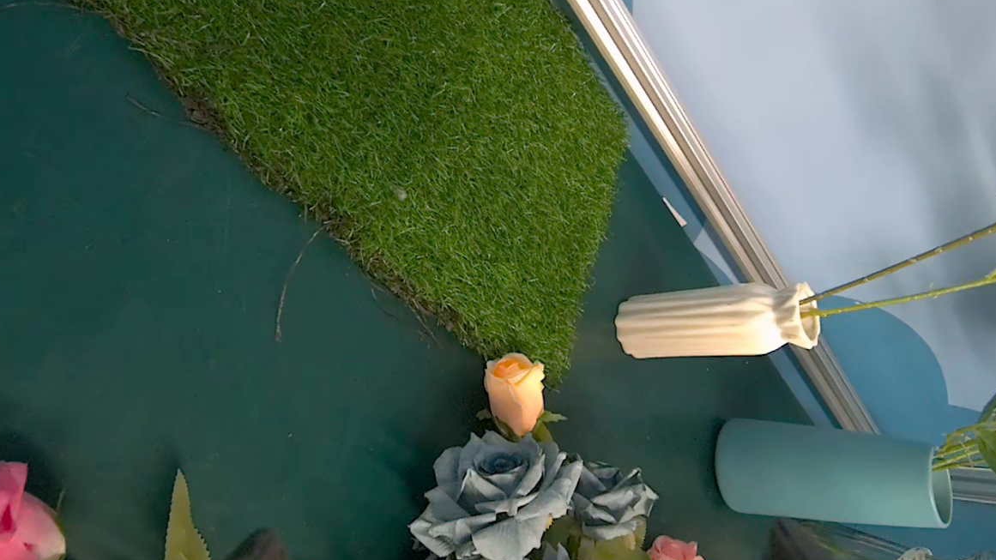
What's the approach-axis offset to the peach bud @ (515,394) from the fingertips? Roughly is fine. Tell me briefly. Close to 25 cm.
